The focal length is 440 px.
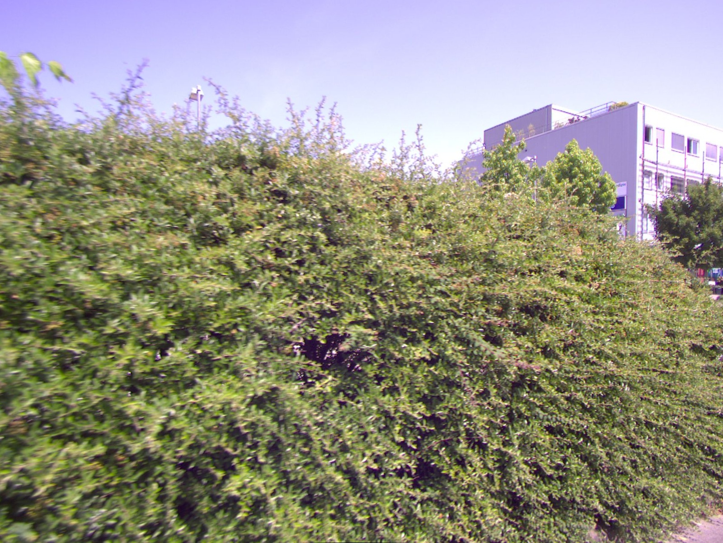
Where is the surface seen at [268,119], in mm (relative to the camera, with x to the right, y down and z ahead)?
(-482, -753, 2303)

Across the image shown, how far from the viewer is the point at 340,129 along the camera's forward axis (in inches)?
86.9

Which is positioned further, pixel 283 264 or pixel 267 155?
pixel 267 155

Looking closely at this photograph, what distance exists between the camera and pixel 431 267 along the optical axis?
6.36ft

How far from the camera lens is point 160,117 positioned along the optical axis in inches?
84.5

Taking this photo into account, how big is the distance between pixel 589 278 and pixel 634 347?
42 centimetres

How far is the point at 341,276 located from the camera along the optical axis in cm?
171

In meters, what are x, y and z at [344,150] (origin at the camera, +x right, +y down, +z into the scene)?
(-0.09, -0.63, 2.42)

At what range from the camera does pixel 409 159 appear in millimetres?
2486

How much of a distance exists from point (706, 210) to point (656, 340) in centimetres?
3081

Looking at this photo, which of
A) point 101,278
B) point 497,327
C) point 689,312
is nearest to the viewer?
point 101,278

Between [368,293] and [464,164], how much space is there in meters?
0.83

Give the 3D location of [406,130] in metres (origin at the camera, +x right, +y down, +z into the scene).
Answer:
(0.24, -0.74, 2.44)

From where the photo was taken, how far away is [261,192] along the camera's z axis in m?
1.86

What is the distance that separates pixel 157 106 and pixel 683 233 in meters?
32.4

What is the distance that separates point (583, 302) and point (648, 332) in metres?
0.74

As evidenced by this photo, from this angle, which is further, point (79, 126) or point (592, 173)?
point (592, 173)

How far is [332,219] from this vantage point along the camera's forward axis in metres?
1.90

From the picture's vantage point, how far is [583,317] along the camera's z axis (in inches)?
88.5

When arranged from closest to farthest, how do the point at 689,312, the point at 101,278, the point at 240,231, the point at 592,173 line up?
1. the point at 101,278
2. the point at 240,231
3. the point at 689,312
4. the point at 592,173

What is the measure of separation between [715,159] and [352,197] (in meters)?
51.0

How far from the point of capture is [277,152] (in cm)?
206

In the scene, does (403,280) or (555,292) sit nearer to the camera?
(403,280)
